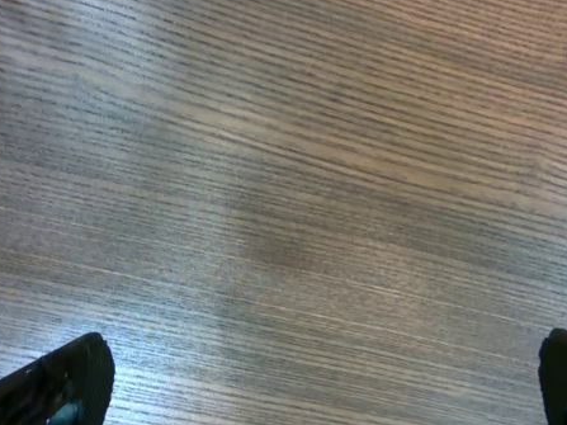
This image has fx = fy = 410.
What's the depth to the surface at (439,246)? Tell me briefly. Roughly 5.8 in from the viewpoint.
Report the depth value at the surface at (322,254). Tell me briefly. It's about 5.9 in away.
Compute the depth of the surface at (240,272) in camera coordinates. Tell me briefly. About 6.0 in from the camera.
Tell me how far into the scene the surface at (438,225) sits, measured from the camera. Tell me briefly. 5.7 in or so.
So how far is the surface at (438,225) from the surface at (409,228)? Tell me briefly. Approximately 0.4 in.
